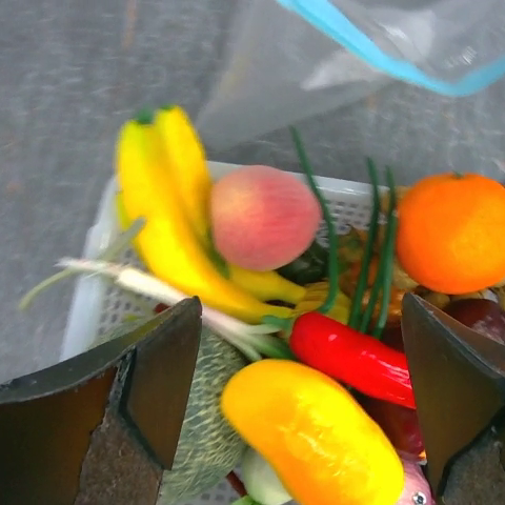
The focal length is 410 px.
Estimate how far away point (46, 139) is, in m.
0.41
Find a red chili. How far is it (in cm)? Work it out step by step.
Location: (351, 357)
Edge pixels: (345, 383), (369, 335)
Size in pixels = √((369 - 345)² + (383 - 335)²) = 54 px
True size ≈ 3.0 cm
Distance from the camera = focal length × true size / size in pixels = 410 × 3.0 / 54 = 22.8 cm
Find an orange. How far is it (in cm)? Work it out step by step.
Location: (461, 220)
Edge pixels: (457, 294), (463, 174)
Size in pixels = √((463 - 457)² + (294 - 174)²) = 120 px
True size ≈ 7.0 cm
Distance from the camera = focal length × true size / size in pixels = 410 × 7.0 / 120 = 23.9 cm
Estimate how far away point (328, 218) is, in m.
0.29
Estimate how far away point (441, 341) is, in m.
0.10
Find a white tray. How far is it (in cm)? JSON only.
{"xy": [101, 304], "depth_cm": 30.1}
